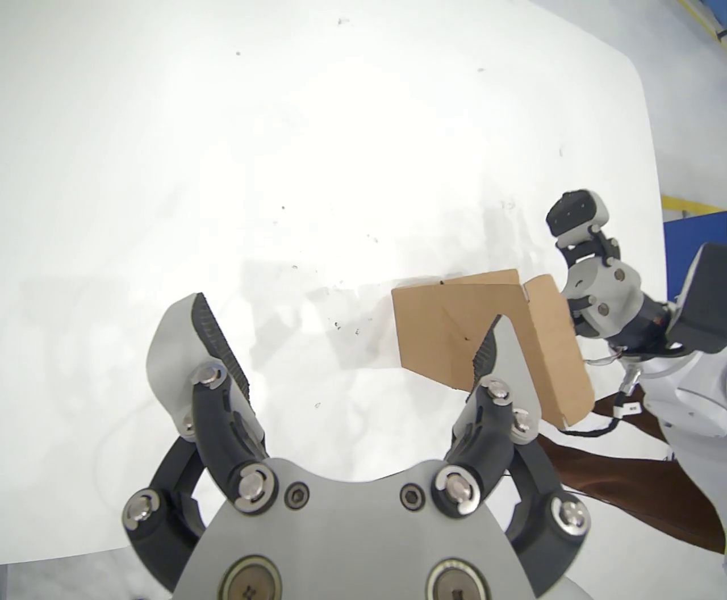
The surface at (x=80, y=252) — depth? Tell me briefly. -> The surface at (x=80, y=252) appears at a camera distance of 18.8 centimeters.
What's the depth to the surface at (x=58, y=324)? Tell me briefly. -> From where the picture was taken, the surface at (x=58, y=324) is about 18.4 centimeters away.
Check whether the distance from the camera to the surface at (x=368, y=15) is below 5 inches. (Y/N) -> N
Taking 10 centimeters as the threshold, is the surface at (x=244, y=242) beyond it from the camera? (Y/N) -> Y
